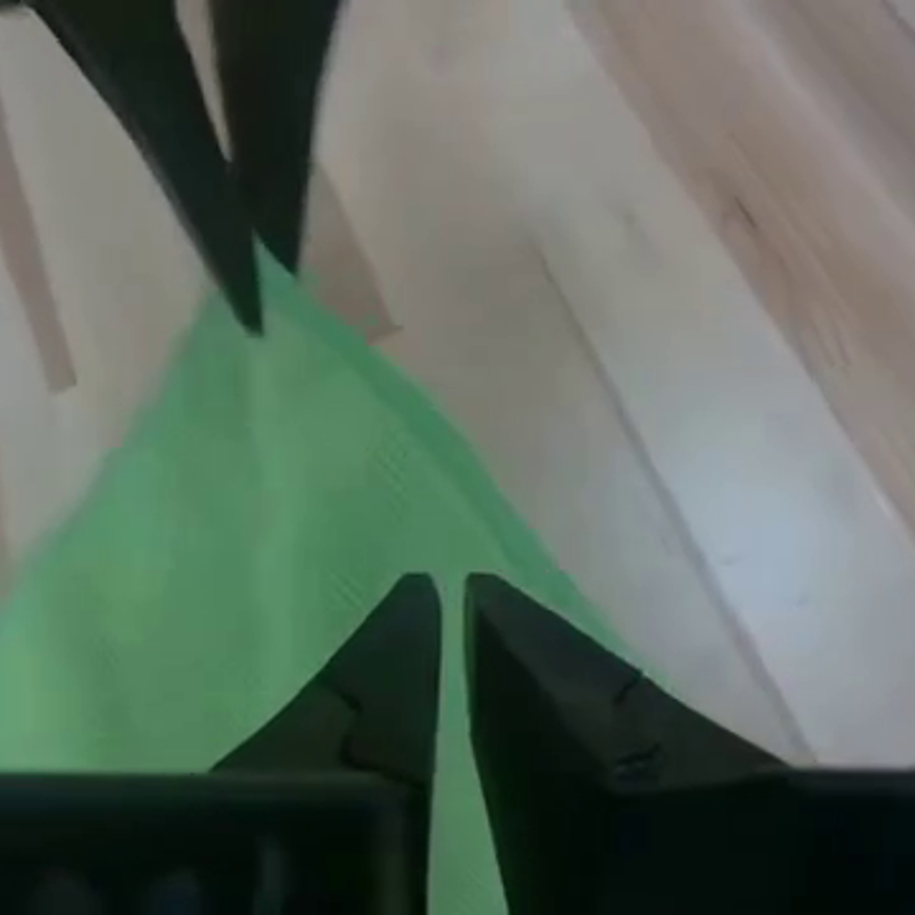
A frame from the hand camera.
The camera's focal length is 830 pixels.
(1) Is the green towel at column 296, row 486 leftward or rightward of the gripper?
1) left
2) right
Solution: 1)
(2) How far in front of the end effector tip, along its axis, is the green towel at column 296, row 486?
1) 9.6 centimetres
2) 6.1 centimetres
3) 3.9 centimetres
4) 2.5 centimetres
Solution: 1)
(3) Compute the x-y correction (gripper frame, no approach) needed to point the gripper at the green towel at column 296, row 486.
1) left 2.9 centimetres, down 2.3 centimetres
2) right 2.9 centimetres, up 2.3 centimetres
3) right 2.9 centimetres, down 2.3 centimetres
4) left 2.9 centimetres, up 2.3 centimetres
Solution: 1)
